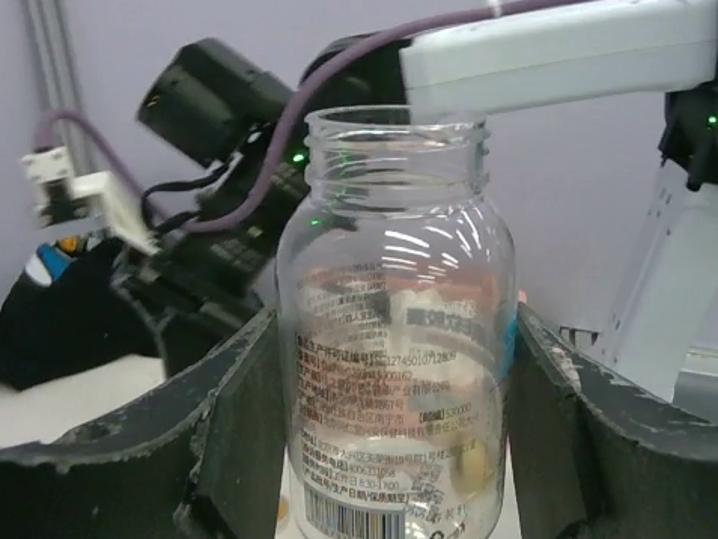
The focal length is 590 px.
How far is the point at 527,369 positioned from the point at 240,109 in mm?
286

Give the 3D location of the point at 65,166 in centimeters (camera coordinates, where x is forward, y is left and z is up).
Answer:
(33.8, 16.3, 5.8)

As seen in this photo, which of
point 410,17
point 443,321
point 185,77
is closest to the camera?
point 443,321

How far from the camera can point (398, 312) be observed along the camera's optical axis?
10.4 centimetres

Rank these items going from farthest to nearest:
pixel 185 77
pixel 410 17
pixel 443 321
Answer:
pixel 410 17 > pixel 185 77 > pixel 443 321

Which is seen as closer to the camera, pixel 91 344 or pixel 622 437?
pixel 622 437

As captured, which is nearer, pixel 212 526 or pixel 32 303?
pixel 212 526

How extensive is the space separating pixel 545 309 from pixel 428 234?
74.1 centimetres

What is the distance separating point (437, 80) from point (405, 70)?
0.018m

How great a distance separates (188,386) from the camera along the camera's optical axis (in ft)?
0.317

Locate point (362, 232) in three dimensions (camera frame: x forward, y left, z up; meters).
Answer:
(0.103, -0.001, 0.007)

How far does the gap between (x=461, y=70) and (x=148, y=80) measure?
624 mm

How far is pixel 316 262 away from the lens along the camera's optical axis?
0.108 m

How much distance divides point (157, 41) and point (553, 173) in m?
0.546

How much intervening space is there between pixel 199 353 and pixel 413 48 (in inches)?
9.00

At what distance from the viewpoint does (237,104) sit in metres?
0.353

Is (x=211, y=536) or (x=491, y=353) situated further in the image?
(x=491, y=353)

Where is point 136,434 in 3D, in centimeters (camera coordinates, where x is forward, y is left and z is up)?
(7.5, 2.7, -2.0)

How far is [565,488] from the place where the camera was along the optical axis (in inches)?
3.52

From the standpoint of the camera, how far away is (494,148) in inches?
28.21

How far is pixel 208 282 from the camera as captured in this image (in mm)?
367

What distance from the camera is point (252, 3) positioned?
2.374 feet

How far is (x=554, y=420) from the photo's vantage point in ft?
0.313
